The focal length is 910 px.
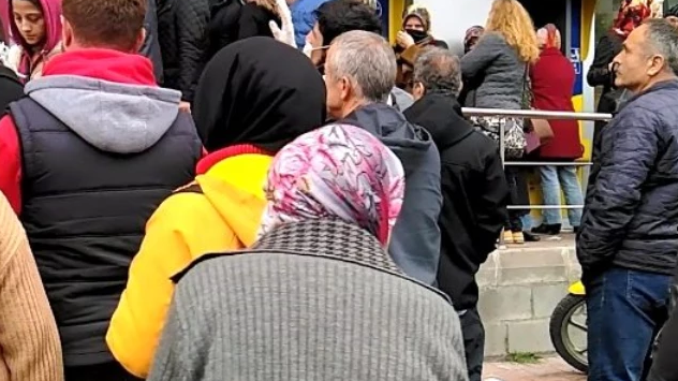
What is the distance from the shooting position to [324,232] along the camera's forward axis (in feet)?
5.57

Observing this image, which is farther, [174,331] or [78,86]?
[78,86]

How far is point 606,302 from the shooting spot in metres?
4.31

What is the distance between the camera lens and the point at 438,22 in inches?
362

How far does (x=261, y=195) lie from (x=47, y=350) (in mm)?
631

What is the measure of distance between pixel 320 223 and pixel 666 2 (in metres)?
10.9

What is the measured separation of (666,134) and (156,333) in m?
2.79

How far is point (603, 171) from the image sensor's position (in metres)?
4.22

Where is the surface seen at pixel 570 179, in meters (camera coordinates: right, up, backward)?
(1.94, 0.10, -7.88)

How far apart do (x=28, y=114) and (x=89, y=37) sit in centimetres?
28

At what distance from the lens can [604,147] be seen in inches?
168

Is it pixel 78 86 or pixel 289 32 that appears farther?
pixel 289 32

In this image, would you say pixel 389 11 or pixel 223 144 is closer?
pixel 223 144

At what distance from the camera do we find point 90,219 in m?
2.32

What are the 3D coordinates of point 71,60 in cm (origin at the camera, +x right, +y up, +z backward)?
(-72, 35, -237)

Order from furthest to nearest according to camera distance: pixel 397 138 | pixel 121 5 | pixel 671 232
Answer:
pixel 671 232 → pixel 397 138 → pixel 121 5

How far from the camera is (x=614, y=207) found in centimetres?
411

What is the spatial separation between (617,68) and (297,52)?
2.33 meters

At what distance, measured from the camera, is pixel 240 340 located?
5.28ft

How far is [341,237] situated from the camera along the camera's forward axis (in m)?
1.70

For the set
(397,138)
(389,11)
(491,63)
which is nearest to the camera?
(397,138)

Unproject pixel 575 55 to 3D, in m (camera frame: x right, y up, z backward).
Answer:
(2.71, 1.57, -10.65)

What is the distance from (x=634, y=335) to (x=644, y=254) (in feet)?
1.23
